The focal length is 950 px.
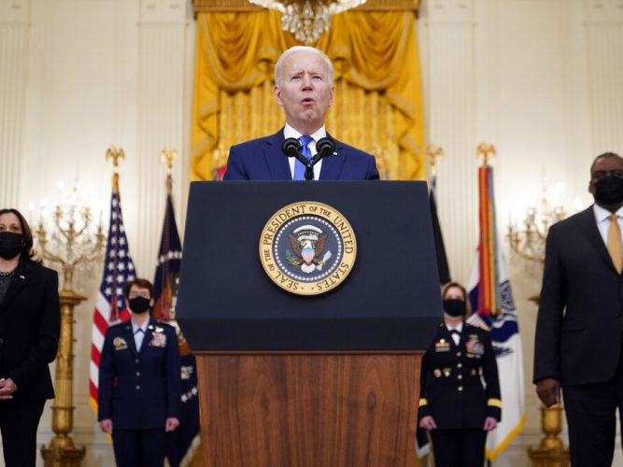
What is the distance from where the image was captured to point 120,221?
903 centimetres

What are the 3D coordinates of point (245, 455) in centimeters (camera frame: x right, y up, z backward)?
(-15, -51, -219)

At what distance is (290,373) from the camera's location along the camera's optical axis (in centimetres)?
221

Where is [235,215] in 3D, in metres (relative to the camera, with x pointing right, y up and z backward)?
(-0.18, 0.04, -2.29)

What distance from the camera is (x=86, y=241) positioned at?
30.4ft

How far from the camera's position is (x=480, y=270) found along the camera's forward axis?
29.3 feet

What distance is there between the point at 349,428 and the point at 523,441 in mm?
7378

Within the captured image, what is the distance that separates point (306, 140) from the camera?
2.87m

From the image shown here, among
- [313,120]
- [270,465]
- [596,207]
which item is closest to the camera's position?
[270,465]

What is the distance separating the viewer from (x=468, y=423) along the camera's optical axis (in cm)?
673

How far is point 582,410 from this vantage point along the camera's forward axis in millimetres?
4069

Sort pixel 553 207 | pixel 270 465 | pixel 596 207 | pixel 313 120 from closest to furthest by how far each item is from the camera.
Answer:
1. pixel 270 465
2. pixel 313 120
3. pixel 596 207
4. pixel 553 207

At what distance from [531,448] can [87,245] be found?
4749 millimetres

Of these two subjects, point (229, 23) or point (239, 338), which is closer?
point (239, 338)

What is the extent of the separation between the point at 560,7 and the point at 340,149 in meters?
7.94

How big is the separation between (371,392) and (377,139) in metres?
7.76

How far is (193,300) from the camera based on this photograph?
7.31ft

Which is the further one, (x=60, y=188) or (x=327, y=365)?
(x=60, y=188)

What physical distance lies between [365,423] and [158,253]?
7177 mm

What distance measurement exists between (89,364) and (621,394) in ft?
21.1

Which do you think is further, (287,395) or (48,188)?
(48,188)

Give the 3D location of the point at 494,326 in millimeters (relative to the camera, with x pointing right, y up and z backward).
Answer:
(1688, -857, -8716)

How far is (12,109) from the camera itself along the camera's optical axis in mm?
9833
